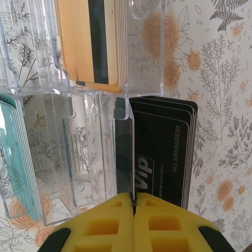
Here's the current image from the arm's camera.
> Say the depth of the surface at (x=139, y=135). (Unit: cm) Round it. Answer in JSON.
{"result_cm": 12}
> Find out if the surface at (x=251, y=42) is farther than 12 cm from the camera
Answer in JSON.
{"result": true}
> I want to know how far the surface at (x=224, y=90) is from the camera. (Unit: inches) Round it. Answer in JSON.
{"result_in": 11}
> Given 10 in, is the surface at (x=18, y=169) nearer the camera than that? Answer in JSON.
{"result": true}
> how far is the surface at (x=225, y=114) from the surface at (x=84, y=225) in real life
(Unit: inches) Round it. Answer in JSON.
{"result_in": 11}
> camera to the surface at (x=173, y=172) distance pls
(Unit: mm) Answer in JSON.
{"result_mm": 113}
